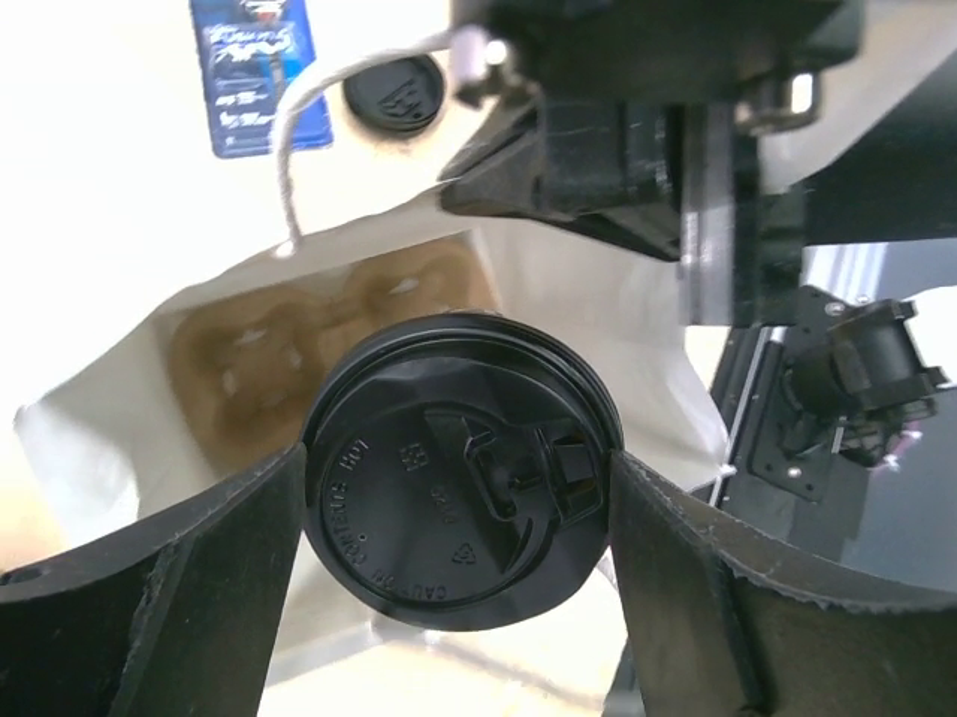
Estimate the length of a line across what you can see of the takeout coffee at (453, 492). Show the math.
Real span ≈ 8.7 cm
Opposite edges: (433, 629), (481, 313)
Span in pixels = sqrt((481 - 433)^2 + (629 - 313)^2) = 320 px
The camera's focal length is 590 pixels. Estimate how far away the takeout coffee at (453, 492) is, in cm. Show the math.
Distance = focal length * real span / span in pixels = 590 * 8.7 / 320 = 16.0 cm
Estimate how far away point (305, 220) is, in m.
0.50
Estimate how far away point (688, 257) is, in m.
0.08
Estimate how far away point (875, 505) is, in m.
0.52
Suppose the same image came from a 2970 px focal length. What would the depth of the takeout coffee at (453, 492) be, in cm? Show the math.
Distance = focal length * real span / span in pixels = 2970 * 8.7 / 320 = 80.7 cm
